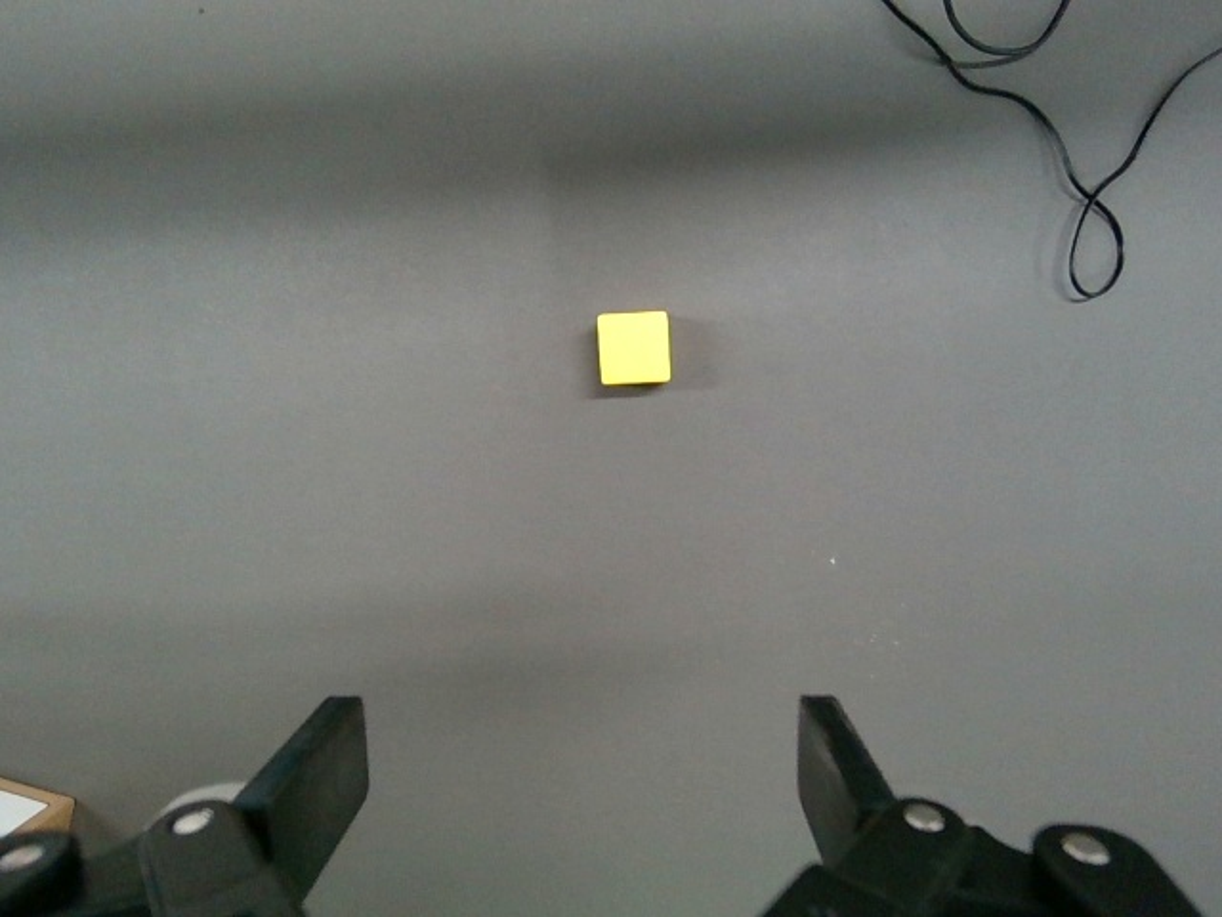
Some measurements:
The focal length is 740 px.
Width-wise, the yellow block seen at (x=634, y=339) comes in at 4.9 cm.
